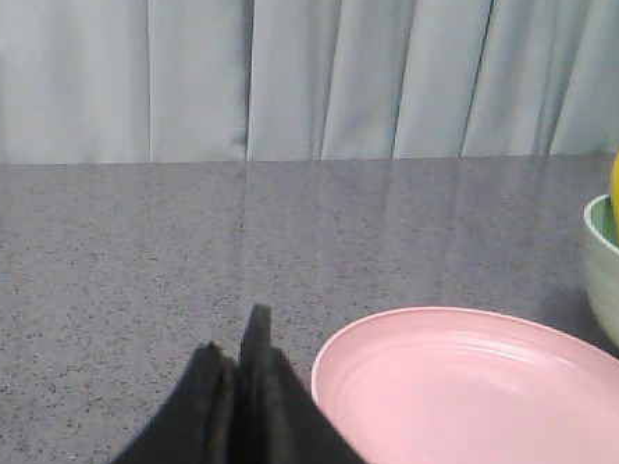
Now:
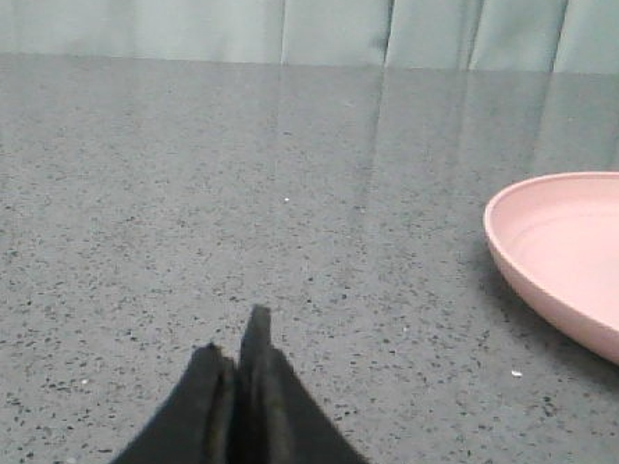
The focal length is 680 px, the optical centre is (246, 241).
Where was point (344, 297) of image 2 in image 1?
hidden
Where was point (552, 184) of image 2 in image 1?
[372, 323]
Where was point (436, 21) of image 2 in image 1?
[288, 119]
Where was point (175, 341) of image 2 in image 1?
out of view
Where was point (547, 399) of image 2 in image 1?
out of view
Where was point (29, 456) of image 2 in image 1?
out of view
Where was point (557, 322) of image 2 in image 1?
out of view
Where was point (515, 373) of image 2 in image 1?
out of view
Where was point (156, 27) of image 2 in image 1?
[26, 134]
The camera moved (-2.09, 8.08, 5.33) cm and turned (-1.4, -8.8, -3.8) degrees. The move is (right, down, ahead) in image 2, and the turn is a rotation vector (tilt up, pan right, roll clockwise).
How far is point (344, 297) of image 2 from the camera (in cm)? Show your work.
Same point in image 1: hidden, so can't triangulate
Depth by eye ≈ 30.2 cm
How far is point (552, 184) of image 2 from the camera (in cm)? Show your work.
Same point in image 1: (372, 323)
Lens distortion: small
Without the rotation = (372, 323) rotated by (1.4, 8.8, 3.8) degrees = (478, 321)
Shift in y = 321 - 184 = 137 px
Pixels from centre = 321 - 241 = 80 px
Depth = (focal length × move down - pixels from centre × move ahead) / shift = (680 × 8.08 - 80 × 5.33) / 137 = (5494.4 - 426.4) / 137 = 5068 / 137 = 37.0 cm
